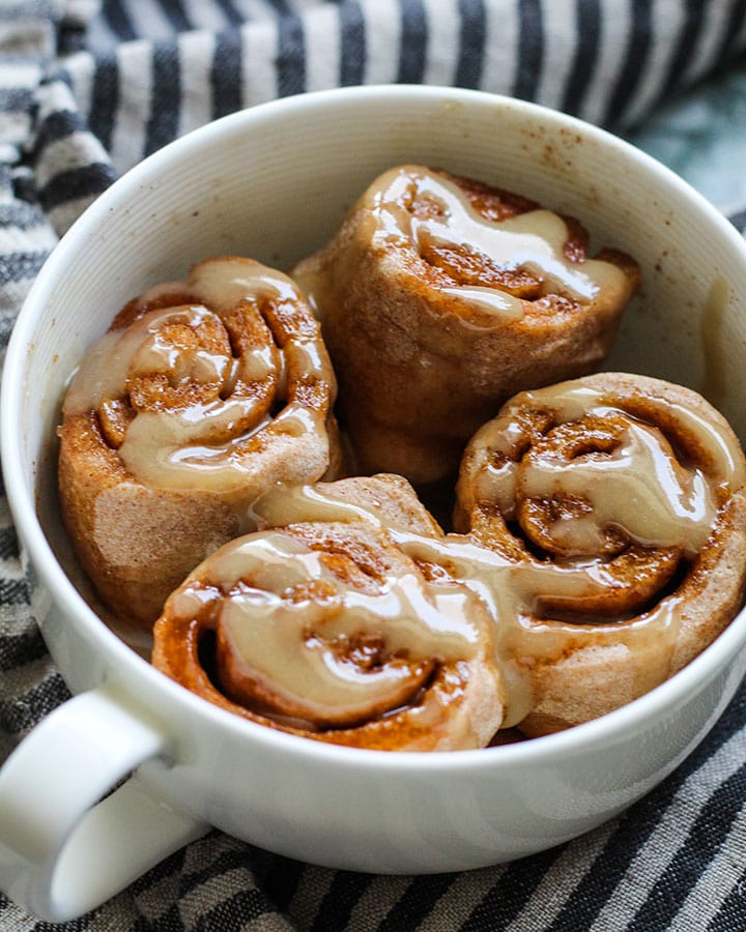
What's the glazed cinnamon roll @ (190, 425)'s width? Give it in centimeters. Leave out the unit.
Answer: 3.6
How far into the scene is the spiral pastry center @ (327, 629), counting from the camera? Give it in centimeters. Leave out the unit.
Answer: 25.5
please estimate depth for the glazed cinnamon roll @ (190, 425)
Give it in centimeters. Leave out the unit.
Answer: 27.5
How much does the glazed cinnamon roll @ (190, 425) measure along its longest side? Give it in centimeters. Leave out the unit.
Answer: 5.1
